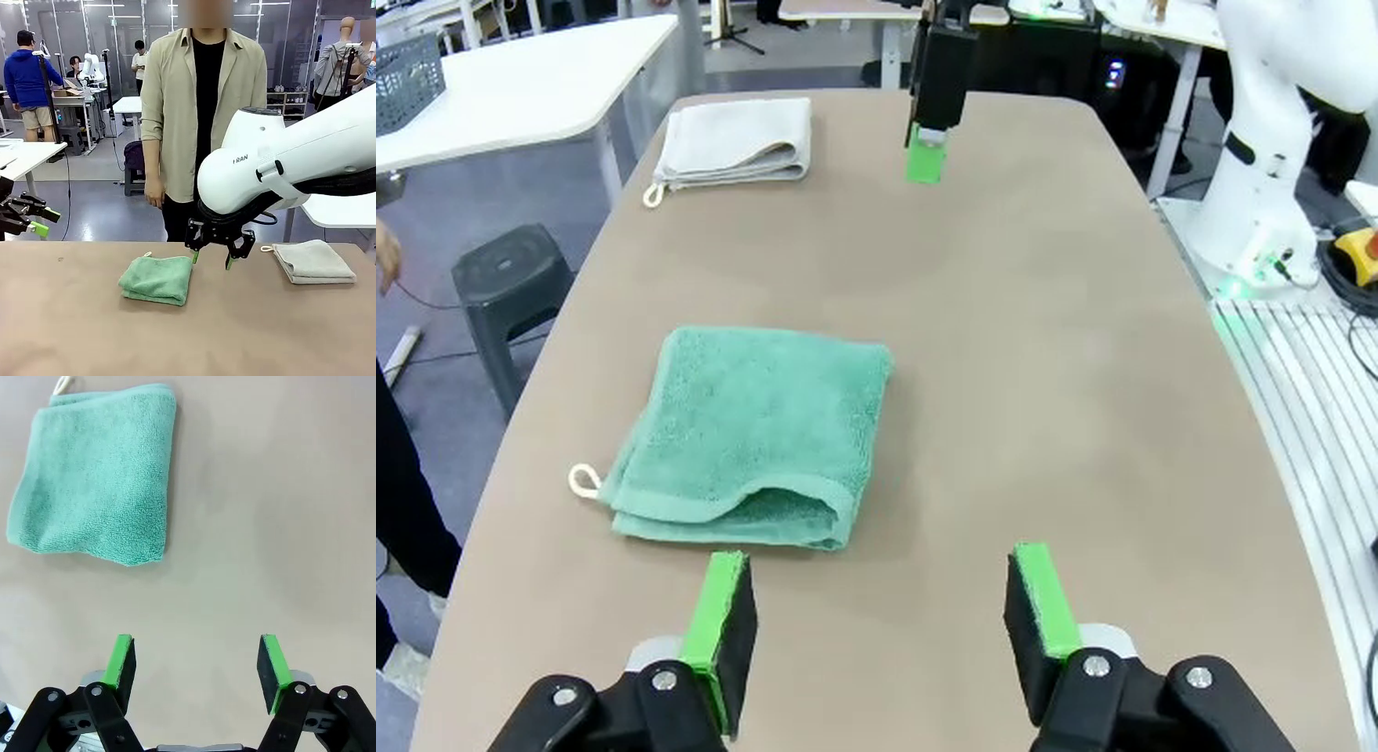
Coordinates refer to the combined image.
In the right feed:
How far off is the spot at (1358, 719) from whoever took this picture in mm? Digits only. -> 424
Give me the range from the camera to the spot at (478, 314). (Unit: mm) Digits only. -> 1312
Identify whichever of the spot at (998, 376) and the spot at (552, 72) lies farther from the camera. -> spot at (552, 72)
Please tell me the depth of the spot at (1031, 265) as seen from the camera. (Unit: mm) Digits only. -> 609
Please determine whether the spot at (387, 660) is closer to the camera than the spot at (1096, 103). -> yes
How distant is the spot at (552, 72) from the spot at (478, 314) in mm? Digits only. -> 581
